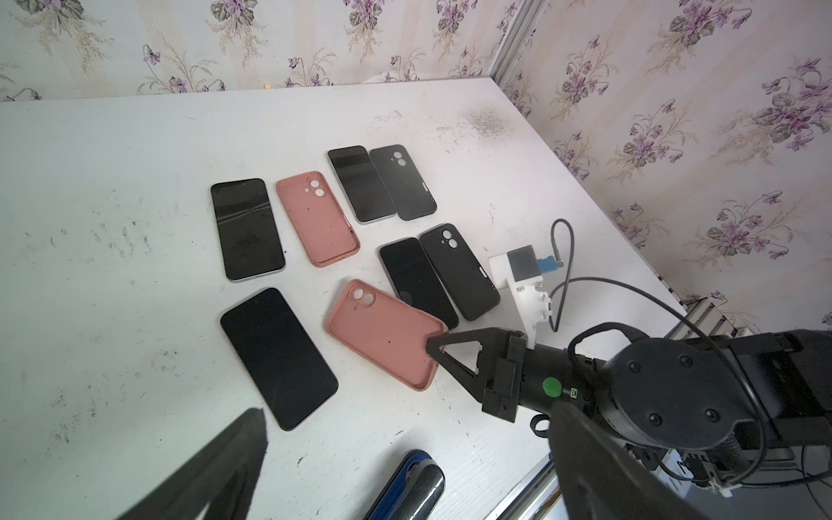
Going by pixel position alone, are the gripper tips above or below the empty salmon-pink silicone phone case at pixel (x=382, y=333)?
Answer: Below.
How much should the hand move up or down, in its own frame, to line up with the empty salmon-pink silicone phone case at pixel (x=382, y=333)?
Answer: Down 16.2cm.
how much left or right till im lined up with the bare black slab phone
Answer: Left 14.8cm.
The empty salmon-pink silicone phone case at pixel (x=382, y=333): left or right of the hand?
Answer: Left.
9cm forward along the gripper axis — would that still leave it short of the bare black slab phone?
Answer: Yes.
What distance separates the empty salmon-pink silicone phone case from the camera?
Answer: 37.5cm.
